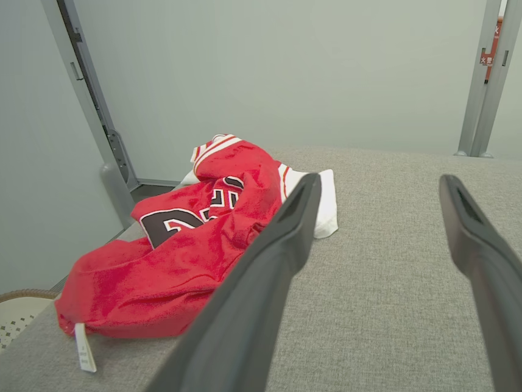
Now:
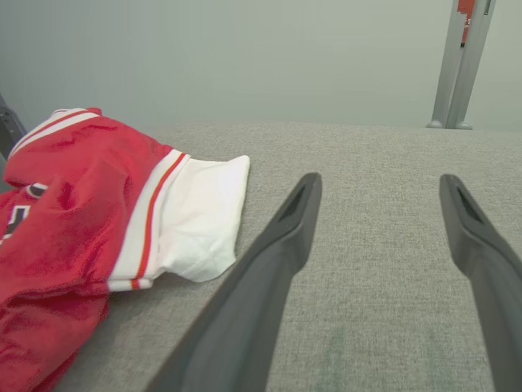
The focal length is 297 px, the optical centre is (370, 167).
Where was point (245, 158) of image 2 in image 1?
[330, 170]
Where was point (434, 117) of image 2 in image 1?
[460, 148]
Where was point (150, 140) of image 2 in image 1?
[270, 157]
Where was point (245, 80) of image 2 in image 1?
[306, 115]
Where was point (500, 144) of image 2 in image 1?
[511, 168]
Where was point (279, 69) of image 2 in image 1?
[334, 107]
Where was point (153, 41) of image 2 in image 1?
[238, 84]
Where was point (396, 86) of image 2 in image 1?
[428, 122]
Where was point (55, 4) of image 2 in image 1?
[167, 54]
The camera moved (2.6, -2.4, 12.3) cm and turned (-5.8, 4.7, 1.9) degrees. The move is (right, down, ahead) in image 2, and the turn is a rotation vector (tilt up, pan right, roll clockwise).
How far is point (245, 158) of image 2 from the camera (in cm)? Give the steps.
In image 1: (330, 170)
Lens distortion: small
Without the rotation = (330, 170) rotated by (5.8, -4.7, -1.9) degrees = (304, 141)
Shift in x = 304 - 245 = 59 px
Pixels from centre = 304 - 370 = -66 px
Depth = (focal length · move right - pixels from centre · move ahead) / shift = (297 · 2.6 - (-66) · 12.3) / 59 = (772.2 - (-811.8)) / 59 = 1584 / 59 = 26.8 cm
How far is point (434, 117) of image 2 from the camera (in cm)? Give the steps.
In image 1: (460, 148)
Lens distortion: small
Without the rotation = (460, 148) rotated by (5.8, -4.7, -1.9) degrees = (434, 116)
Shift in y = 116 - 117 = -1 px, too small to triangulate
Depth by eye ≈ 68.1 cm
